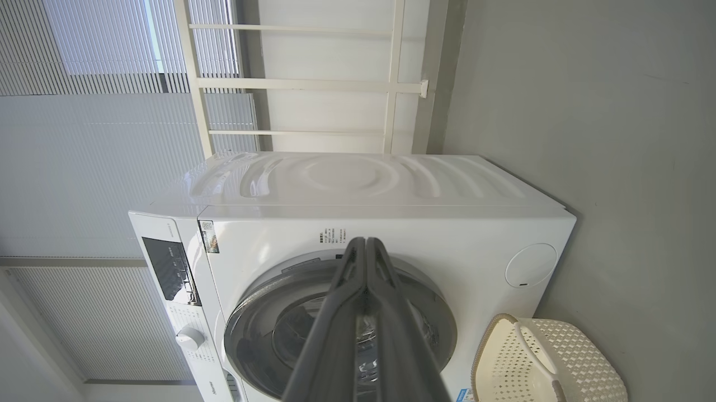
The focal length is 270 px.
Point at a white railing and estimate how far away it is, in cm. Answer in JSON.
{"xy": [391, 87], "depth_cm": 108.7}
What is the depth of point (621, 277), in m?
0.409
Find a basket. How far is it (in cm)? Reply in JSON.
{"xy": [580, 377], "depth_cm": 38.1}
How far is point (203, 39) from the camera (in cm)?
107.2
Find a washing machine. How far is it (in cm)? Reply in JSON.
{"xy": [247, 229], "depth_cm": 44.8}
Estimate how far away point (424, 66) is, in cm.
112.2
